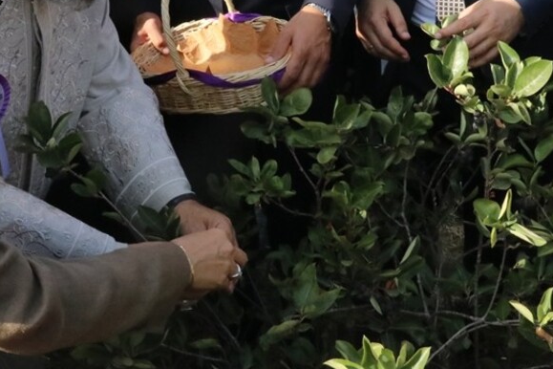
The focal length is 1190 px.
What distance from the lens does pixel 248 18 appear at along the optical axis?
3504 millimetres

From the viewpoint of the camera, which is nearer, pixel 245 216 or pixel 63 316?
pixel 63 316

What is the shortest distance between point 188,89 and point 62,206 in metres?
0.46

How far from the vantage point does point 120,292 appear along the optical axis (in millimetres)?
2158

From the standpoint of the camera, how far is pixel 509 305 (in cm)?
264

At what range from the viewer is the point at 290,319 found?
2445 millimetres

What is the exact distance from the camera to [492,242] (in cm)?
260

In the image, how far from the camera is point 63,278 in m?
2.09

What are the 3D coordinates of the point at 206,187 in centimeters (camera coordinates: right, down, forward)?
(-18, 1, 312)

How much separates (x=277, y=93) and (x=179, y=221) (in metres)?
0.44

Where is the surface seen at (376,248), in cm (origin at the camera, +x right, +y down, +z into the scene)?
(23, 15, 276)

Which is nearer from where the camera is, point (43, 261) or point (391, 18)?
point (43, 261)

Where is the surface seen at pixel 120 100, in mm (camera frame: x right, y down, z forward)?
(-398, -214, 3009)

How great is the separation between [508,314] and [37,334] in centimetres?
114

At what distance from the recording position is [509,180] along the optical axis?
2.68 metres

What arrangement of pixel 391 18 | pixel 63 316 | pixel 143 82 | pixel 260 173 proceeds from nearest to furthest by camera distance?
pixel 63 316 → pixel 260 173 → pixel 143 82 → pixel 391 18

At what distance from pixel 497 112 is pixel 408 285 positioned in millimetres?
433

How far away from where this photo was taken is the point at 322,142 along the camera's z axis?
2.63 m

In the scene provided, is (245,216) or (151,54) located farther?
(151,54)

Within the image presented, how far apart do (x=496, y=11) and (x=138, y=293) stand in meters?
1.73

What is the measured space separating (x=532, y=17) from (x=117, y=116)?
137cm

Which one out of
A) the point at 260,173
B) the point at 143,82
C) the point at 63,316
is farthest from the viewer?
the point at 143,82

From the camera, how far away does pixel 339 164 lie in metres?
3.06
